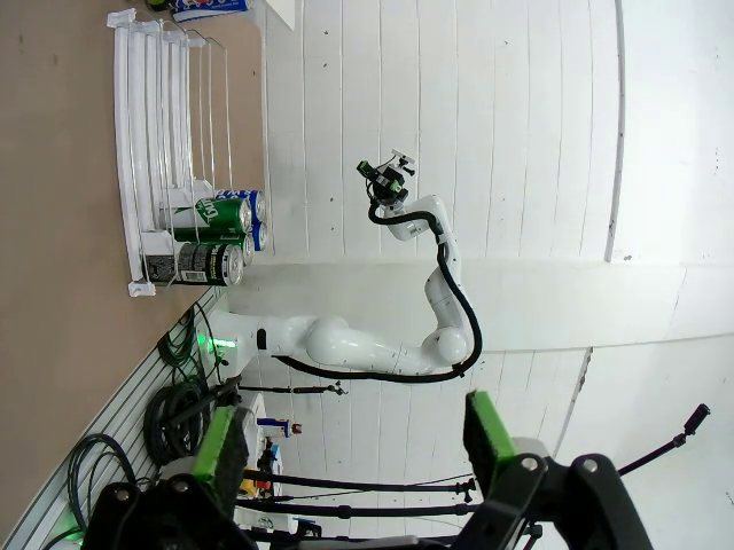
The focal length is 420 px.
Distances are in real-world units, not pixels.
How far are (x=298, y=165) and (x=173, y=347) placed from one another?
4.559 feet

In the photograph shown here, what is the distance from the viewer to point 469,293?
232.5 cm

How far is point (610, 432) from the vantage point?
8.797 feet

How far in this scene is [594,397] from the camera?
255.8 cm

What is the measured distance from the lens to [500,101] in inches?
76.78

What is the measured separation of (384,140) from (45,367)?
193.3cm

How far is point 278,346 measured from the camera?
1085mm

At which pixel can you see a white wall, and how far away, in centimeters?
(517,138), 201.7 centimeters

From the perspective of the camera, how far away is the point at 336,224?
2179mm

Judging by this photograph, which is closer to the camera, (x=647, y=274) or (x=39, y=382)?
(x=39, y=382)

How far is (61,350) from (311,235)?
6.117 ft

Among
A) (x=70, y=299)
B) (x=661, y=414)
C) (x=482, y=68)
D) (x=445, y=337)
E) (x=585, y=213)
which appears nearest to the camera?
(x=70, y=299)

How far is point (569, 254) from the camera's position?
2228 mm

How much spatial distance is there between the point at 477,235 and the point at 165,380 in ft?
5.890

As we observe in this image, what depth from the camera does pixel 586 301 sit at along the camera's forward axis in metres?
2.295

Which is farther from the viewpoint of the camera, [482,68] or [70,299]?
[482,68]

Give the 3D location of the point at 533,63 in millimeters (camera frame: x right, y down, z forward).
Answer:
(900, -1150, 1874)

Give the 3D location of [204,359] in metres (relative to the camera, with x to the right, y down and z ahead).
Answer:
(-0.428, 0.213, 1.047)
